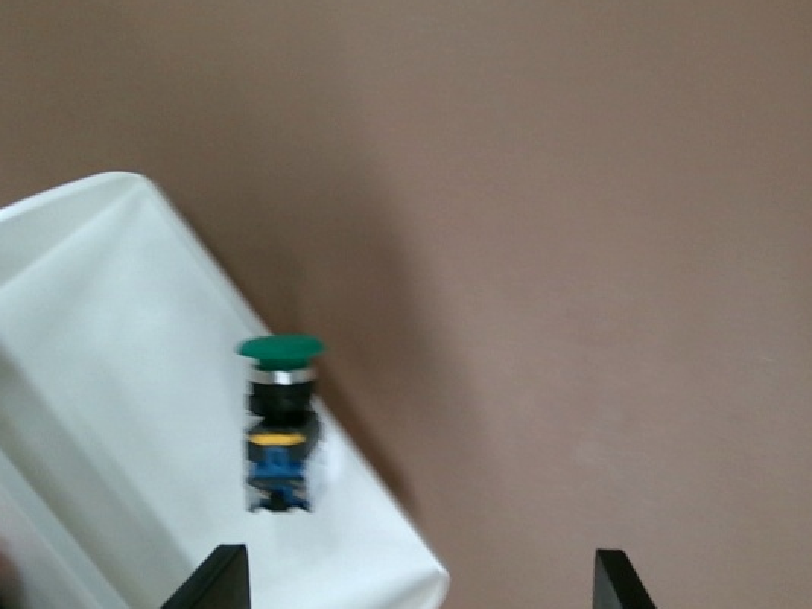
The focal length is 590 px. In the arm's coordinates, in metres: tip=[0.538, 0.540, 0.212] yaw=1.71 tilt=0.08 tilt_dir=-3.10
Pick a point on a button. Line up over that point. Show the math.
Button: at (280, 424)
Going straight down, the gripper lands at: (444, 427)
Gap right in the image ≈ -0.071 m
Gap up in the image ≈ 0.023 m
Image right, in the arm's axes = (cos(yaw), sin(yaw)) = (cos(1.71), sin(1.71)) = (-0.139, 0.990)
Image up, in the arm's axes = (-sin(yaw), cos(yaw)) = (-0.990, -0.139)
Move = gap right × image right + gap up × image up = -0.071 × (-0.139, 0.990) + 0.023 × (-0.990, -0.139) = (-0.013, -0.073) m
Goal = tip + move = (0.538, 0.540) + (-0.013, -0.073) = (0.525, 0.467) m
Distance to move = √((-0.013)² + (-0.073)²) = 0.074 m
Lined up before the move (within 0.02 m)? 0.074 ≥ 0.02, so no
